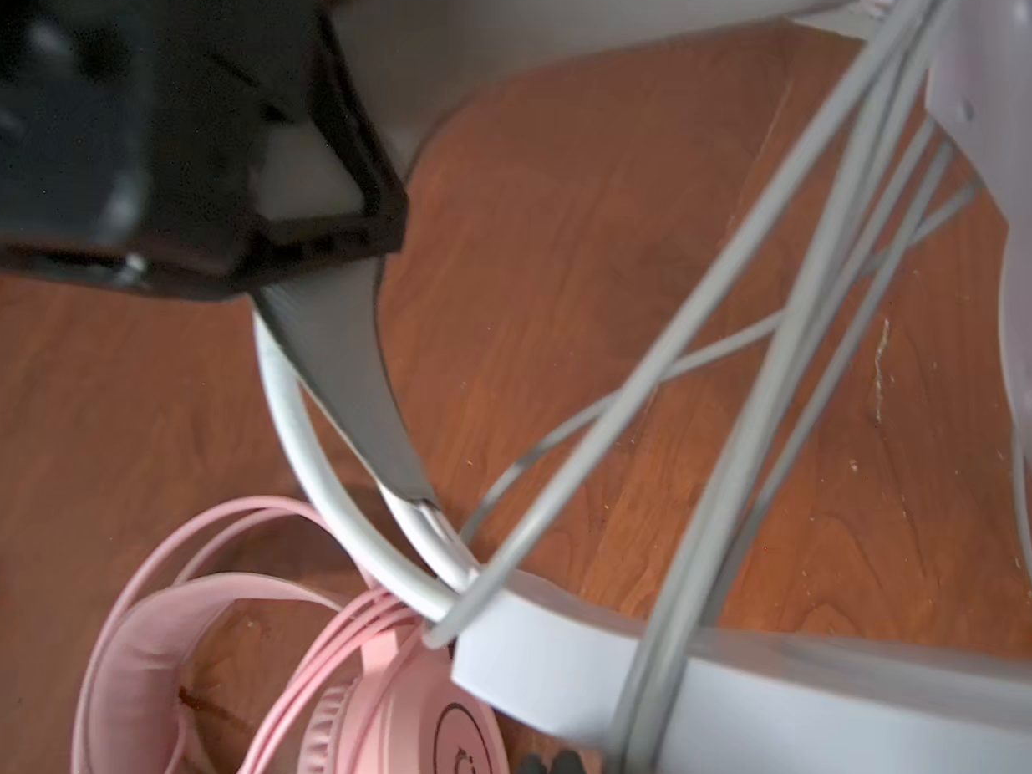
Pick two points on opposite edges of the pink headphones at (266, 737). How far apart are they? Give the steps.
Physical size: about 19.0 cm
Opposite edges: (73, 737), (500, 737)
Size in pixels = 500 - 73 = 427 px
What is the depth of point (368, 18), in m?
0.12
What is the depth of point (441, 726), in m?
0.22
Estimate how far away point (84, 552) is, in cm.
33.3
